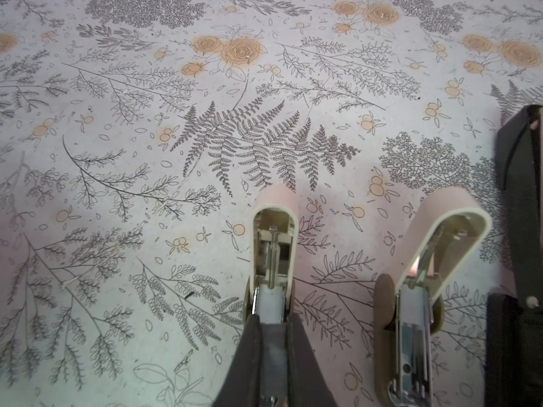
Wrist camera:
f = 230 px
For my depth test, please say which of pixel 359,320 and pixel 310,195 is the farther object.
pixel 310,195

Estimate the distance from the camera to pixel 34,267. In cm, please.
16.0 cm

Checking: how far is pixel 143,385 from pixel 359,320? In cm, please.
13.0 cm

Say the depth of pixel 336,249. In cm, please.
15.7 cm

Between pixel 289,394 and pixel 143,385, what's closest to the camera?
pixel 289,394

How far does the camera sit from pixel 119,372? In cm, please.
13.4 cm

